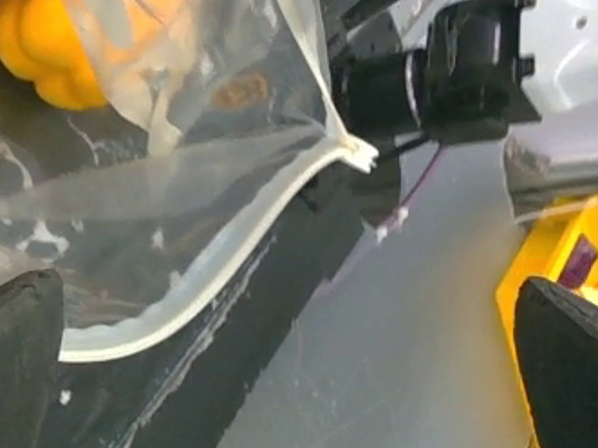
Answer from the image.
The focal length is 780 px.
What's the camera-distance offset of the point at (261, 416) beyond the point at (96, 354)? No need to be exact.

10 inches

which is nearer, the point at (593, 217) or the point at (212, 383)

the point at (212, 383)

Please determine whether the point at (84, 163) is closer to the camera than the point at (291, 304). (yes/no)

yes

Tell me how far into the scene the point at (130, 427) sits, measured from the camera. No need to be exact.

15 inches

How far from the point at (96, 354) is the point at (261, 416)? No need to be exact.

11 inches

